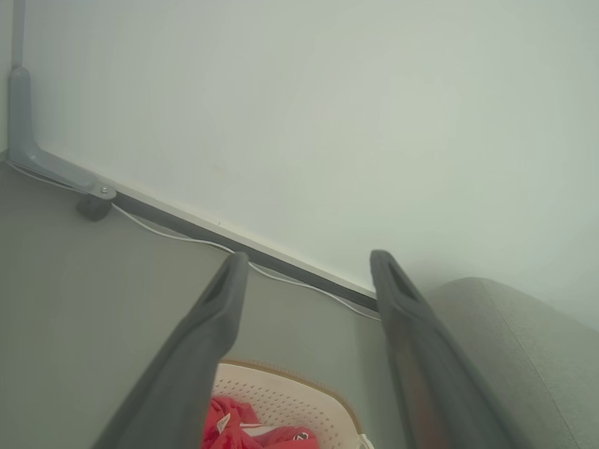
Need the closer of the basket seen at [284, 390] and the clothing seen at [234, 427] to the camera.
A) the clothing
B) the basket
A
Judging by depth only, is the seat seen at [540, 355] nearer to the viewer than the spot at pixel [412, 296]?
A) No
B) Yes
A
Tell me how far into the scene the spot at pixel [33, 217] sits, measured from the camera.
A) 615 mm
B) 1050 mm
A
